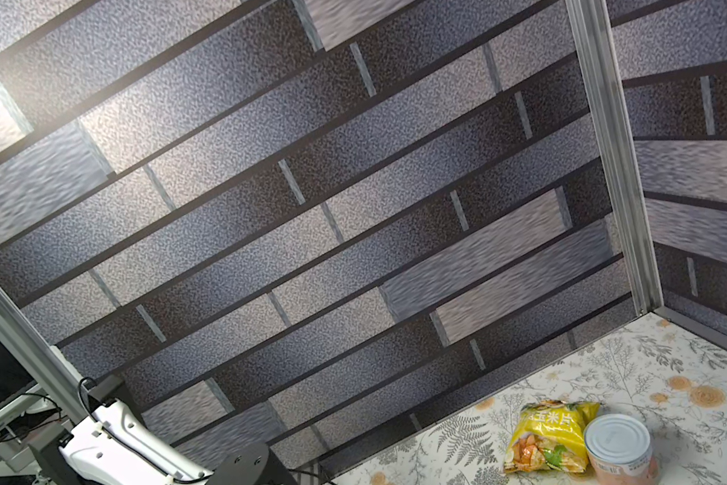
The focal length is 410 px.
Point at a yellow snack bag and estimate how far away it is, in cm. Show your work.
Pixel: (546, 445)
Endpoints: (549, 469), (553, 400)
Size in pixels = sqrt((553 - 549)^2 + (469 - 400)^2) = 69 px
Real size: about 9.6 cm
Distance from the camera = focal length * real size / size in pixels = 410 * 9.6 / 69 = 57.0 cm
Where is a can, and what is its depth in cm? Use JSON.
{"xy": [618, 442], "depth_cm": 51.0}
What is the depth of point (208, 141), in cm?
61.1
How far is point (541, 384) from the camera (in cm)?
73.1
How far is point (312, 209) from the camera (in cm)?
66.5
